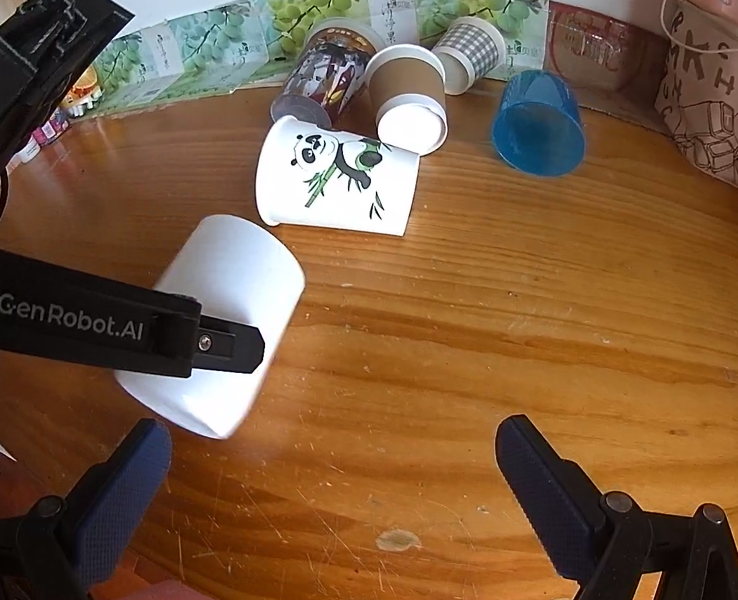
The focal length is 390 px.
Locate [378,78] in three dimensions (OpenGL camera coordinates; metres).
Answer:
(0.011, 0.177, -0.279)

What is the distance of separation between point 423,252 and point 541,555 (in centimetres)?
18.1

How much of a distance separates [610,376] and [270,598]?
201 millimetres

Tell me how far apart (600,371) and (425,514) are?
11.8 cm

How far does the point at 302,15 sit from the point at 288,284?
43.3 cm

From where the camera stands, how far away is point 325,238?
9.88 inches

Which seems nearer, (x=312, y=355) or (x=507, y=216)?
(x=312, y=355)

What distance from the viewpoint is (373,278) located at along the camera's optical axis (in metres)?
0.229

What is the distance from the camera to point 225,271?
0.155 meters

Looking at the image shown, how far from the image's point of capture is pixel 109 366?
0.068 m

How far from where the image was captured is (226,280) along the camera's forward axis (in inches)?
6.07

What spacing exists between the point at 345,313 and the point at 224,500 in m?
0.119

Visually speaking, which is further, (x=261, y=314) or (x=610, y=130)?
(x=610, y=130)

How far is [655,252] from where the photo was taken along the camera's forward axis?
226 mm

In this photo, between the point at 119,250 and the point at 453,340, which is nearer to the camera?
the point at 453,340

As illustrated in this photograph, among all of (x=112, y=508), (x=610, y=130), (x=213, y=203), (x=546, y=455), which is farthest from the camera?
(x=610, y=130)

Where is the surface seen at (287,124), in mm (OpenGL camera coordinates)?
(-46, 103, -209)

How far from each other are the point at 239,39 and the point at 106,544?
586mm

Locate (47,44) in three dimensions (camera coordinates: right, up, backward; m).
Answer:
(-0.081, 0.068, -0.058)

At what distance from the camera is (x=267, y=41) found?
1.463 ft

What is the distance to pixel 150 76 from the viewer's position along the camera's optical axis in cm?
51.1

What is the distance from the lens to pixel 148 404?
0.459 ft

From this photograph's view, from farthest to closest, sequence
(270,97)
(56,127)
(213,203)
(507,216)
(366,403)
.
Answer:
(56,127), (270,97), (213,203), (507,216), (366,403)
